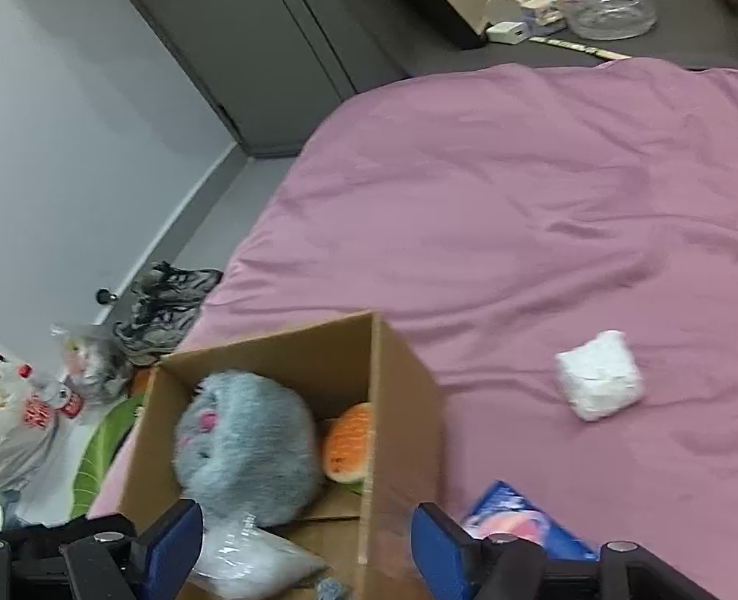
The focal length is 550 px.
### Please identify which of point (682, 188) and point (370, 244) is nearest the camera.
point (682, 188)

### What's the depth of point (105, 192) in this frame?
approximately 127.4 cm

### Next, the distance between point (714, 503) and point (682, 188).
approximately 22.1 cm

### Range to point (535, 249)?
approximately 36.6 cm

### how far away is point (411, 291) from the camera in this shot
approximately 38.9 cm

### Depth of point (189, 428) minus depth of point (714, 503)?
approximately 9.1 cm

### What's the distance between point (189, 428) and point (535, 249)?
approximately 25.2 cm

